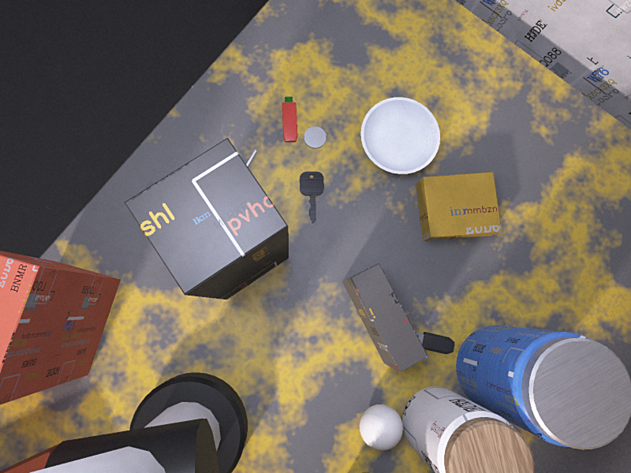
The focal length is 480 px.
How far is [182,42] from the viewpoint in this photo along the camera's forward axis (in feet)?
4.425

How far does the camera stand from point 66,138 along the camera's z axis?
1.292 metres

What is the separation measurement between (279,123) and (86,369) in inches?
11.96

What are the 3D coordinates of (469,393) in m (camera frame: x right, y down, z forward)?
(0.144, 0.147, 0.452)

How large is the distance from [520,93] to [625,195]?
156 millimetres

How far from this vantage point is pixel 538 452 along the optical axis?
470 mm

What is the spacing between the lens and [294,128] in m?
0.498

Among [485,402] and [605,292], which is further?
[605,292]

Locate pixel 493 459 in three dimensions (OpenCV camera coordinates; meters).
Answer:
(0.123, 0.155, 0.334)

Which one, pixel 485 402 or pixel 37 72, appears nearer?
pixel 485 402

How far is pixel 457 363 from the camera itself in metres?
0.470

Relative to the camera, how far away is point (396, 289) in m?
0.485

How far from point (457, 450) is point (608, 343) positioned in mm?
255

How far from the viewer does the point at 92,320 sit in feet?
1.415

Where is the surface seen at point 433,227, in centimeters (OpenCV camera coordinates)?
(11.4, -0.9, 46.6)

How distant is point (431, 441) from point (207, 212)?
0.244m

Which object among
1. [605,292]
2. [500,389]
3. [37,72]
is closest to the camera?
[500,389]

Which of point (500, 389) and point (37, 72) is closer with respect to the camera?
point (500, 389)

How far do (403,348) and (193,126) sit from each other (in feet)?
0.993

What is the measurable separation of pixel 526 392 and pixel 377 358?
0.162 m

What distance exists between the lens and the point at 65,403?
1.488 feet

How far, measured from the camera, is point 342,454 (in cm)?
46.0

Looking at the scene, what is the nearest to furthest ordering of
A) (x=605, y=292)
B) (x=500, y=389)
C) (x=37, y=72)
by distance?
(x=500, y=389)
(x=605, y=292)
(x=37, y=72)
